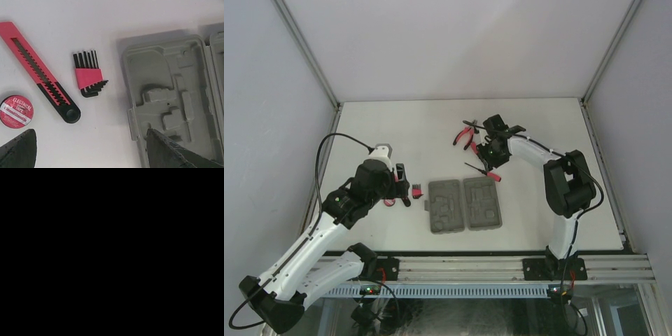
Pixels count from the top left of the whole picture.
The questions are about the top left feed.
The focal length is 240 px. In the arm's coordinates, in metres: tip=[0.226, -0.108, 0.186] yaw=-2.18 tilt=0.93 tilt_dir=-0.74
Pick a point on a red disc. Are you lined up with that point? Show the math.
Red disc: pixel (16, 112)
Where the gripper would land if lowered straight down: (71, 124)
Offset right in the image ≈ -0.070 m
Offset up in the image ≈ 0.017 m
Image right, in the arm's axes = (cos(yaw), sin(yaw)) = (cos(-2.18), sin(-2.18)) = (-0.572, -0.820)
Image up, in the arm's axes = (-sin(yaw), cos(yaw)) = (0.820, -0.572)
Move = offset right × image right + offset up × image up = -0.070 × (-0.572, -0.820) + 0.017 × (0.820, -0.572) = (0.054, 0.048) m
New position = tip + move = (0.226, -0.108) + (0.054, 0.048) = (0.280, -0.060) m
Distance to move = √(0.054² + 0.048²) = 0.072 m
Lined up (within 0.02 m)? 0.072 ≥ 0.02, so no
